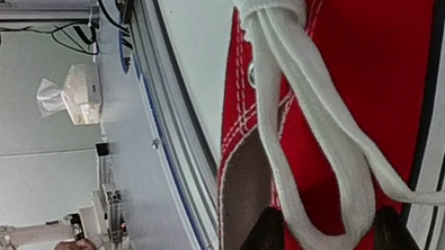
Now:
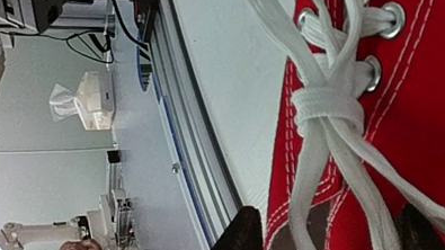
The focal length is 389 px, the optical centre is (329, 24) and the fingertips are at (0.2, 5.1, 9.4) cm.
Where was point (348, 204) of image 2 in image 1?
[294, 111]
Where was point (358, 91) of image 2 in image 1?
out of view
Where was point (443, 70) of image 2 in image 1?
out of view
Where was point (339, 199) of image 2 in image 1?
[285, 106]
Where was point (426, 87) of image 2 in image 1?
out of view
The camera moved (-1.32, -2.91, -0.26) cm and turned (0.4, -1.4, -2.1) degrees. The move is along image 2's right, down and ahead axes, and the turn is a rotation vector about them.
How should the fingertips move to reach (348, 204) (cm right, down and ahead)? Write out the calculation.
Same point in image 1: (294, 111)
Lens distortion: too large to triangulate
Depth ≈ 10.3 cm
Right of the camera ≈ 0.5 cm
Down from the camera ≈ 5.1 cm
Offset = (right, down, depth) − fingertips = (0.5, 5.1, 10.3) − (0.2, 5.1, 9.4) = (0.3, 0.0, 0.9) cm
Would closing now pinch that exact spot? maybe
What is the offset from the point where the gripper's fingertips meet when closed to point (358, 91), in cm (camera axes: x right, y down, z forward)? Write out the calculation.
Same point in image 1: out of view, so can't triangulate
Depth ≈ 10.4 cm
Right of the camera = (x − centre x) × depth / focal length = (358 − 329) × 10.4 / 389 = 0.8 cm
Down from the camera = (y − centre y) × depth / focal length = (91 − 24) × 10.4 / 389 = 1.8 cm
Offset = (right, down, depth) − fingertips = (0.8, 1.8, 10.4) − (0.2, 5.1, 9.4) = (0.6, -3.3, 1.0) cm
Would closing now pinch that exact spot? no
